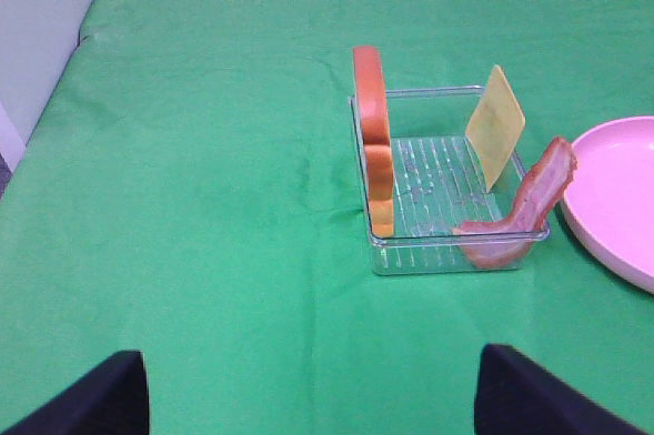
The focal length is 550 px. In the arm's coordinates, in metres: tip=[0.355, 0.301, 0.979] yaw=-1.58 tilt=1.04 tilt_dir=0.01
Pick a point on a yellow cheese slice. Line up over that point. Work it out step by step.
Yellow cheese slice: at (495, 124)
Spot straight below the gripper: below the picture
Offset right in the picture: about 0.162 m
Offset up in the picture: about 0.333 m
Picture right, in the arm's axes = (cos(yaw), sin(yaw)) = (cos(-1.58), sin(-1.58)) = (-0.009, -1.000)
Picture up, in the arm's axes = (-sin(yaw), cos(yaw)) = (1.000, -0.009)
Move = offset right * picture right + offset up * picture up = 0.162 * (-0.009, -1.000) + 0.333 * (1.000, -0.009) = (0.332, -0.165) m
Target = tip + move = (0.355, 0.301) + (0.332, -0.165) = (0.687, 0.136) m
Length of the move = sqrt(0.332^2 + (-0.165)^2) = 0.371 m
Lined up before moving (within 0.02 m)? 0.371 >= 0.02, so no
